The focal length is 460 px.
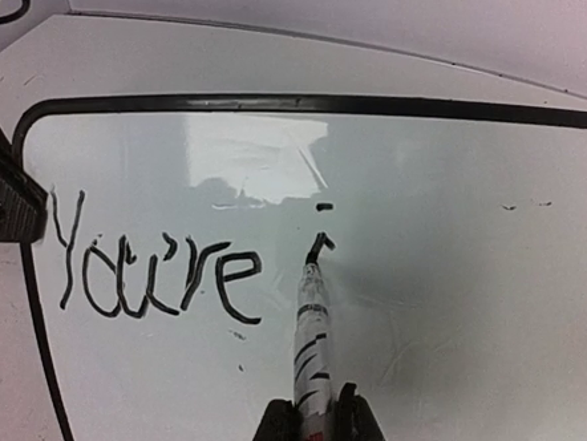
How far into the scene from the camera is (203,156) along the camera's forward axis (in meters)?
0.138

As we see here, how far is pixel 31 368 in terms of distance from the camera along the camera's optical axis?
282 mm

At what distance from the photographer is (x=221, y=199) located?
0.141m

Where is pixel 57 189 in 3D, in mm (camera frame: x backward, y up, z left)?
(-151, 10, 86)

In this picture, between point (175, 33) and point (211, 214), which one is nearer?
point (211, 214)

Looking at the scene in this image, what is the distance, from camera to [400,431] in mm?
158

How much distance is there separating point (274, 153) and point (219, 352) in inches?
2.90

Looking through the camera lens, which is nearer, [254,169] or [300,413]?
[300,413]

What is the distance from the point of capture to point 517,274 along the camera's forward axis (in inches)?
5.31

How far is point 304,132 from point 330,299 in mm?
54

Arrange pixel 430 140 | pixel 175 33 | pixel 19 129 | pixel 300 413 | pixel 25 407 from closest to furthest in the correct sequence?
pixel 300 413 < pixel 430 140 < pixel 19 129 < pixel 25 407 < pixel 175 33

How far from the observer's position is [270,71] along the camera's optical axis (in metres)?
0.513

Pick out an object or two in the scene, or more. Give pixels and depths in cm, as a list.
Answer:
- thin marker [310,327]: 12.4 cm
- whiteboard [523,267]: 13.4 cm

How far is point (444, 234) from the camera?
0.135 meters

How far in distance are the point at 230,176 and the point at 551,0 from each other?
498 mm

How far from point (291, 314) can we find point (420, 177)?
0.061 meters

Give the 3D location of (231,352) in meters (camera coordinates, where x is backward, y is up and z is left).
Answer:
(-0.157, -0.047, 0.022)

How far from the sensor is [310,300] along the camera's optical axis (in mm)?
140
